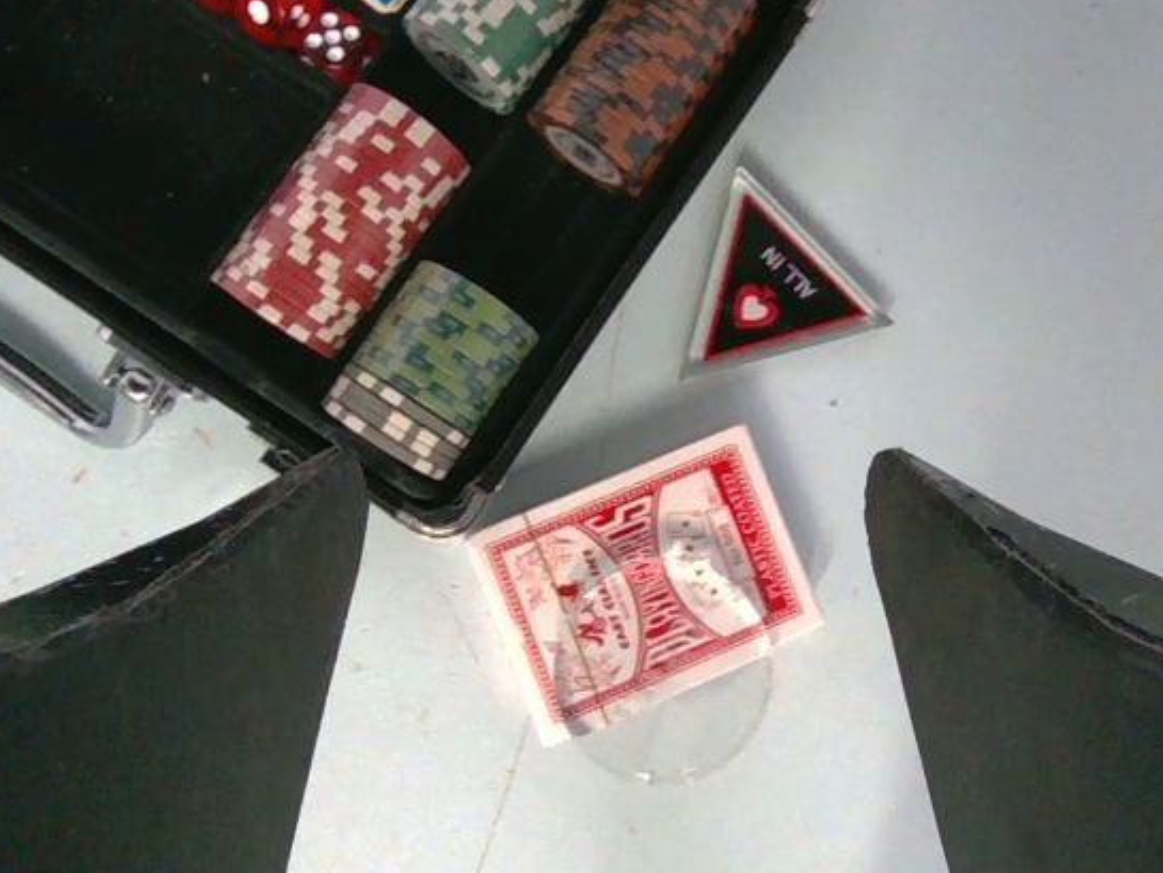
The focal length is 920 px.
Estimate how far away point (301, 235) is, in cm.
23.9
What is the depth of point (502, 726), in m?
0.278
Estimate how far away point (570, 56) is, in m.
0.261
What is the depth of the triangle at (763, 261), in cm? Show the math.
True size ≈ 6.1 cm
Edge pixels: (738, 169), (788, 350)
Apparent size = √((788 - 738)² + (350 - 169)²) = 188 px
Distance from the camera = focal length × true size / apparent size = 920 × 6.1 / 188 = 29.9 cm
